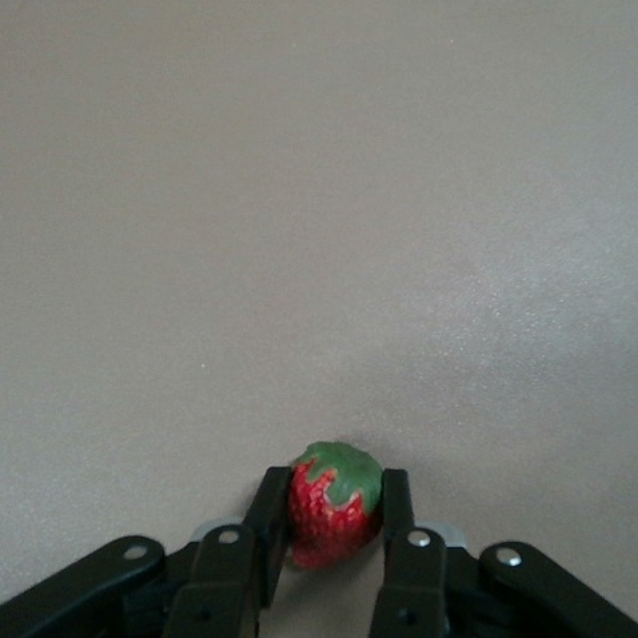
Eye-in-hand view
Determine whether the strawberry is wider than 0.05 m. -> No
